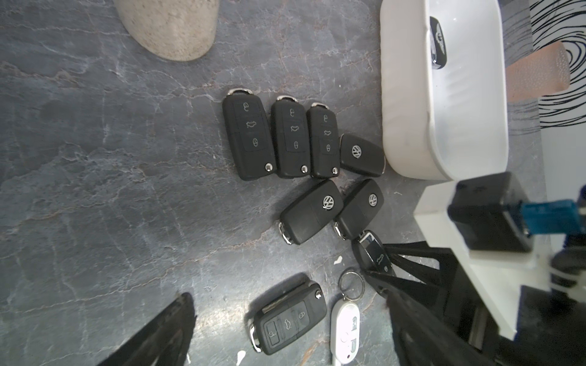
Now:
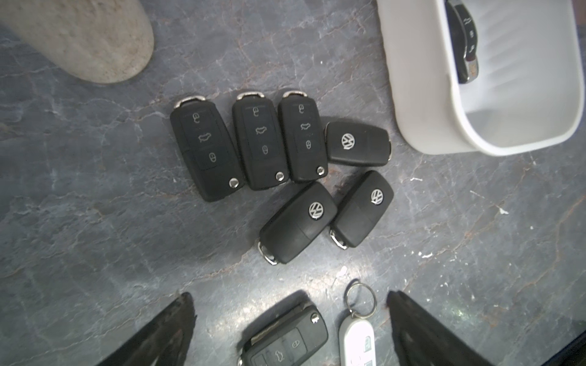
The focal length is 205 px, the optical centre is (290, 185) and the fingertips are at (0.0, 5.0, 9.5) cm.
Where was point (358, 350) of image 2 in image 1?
[347, 328]
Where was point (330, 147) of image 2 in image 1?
[342, 154]
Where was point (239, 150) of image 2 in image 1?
[274, 141]
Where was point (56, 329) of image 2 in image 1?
[82, 279]
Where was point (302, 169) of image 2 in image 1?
[321, 166]
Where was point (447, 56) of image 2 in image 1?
[429, 97]
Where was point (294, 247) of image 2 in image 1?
[308, 231]
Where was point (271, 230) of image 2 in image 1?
[291, 213]
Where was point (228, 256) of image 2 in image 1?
[250, 232]
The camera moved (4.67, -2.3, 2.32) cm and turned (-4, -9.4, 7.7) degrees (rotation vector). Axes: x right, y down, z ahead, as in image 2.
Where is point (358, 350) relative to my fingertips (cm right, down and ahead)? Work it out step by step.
In image 1: (347, 328)
Lens distortion: small
Corrected for the turn = (347, 328) rotated by (4, 9.4, -7.7) degrees = (400, 305)
Disparity in y = 305 - 350 = -45 px
Pixels from centre = 305 - 185 = 120 px
Depth = (focal length × move down - pixels from centre × move ahead) / disparity = (205 × (-2.3) - 120 × 2.32) / (-45) = (-471.5 - 278.4) / (-45) = -749.9 / (-45) = 16.7 cm
Right of the camera ≈ 5.5 cm
Down from the camera ≈ 12.6 cm
Offset = (right, down, depth) - fingertips = (5.5, 12.6, 16.7) - (0.0, 5.0, 9.5) = (5.5, 7.6, 7.2) cm
Between the fingers? no
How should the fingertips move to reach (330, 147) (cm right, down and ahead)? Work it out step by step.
In image 1: (342, 154)
Lens distortion: small
Corrected for the turn = (342, 154) rotated by (4, 9.4, -7.7) degrees = (375, 127)
Disparity in x = 375 - 330 = 45 px
Pixels from centre = 375 - 290 = 85 px
Depth = (focal length × move right - pixels from centre × move ahead) / disparity = (205 × 4.67 - 85 × 2.32) / 45 = (957.35 - 197.2) / 45 = 760.15 / 45 = 16.9 cm
Right of the camera ≈ 3.3 cm
Down from the camera ≈ -2.9 cm
Offset = (right, down, depth) - fingertips = (3.3, -2.9, 16.9) - (0.0, 5.0, 9.5) = (3.3, -7.9, 7.4) cm
Between the fingers? no
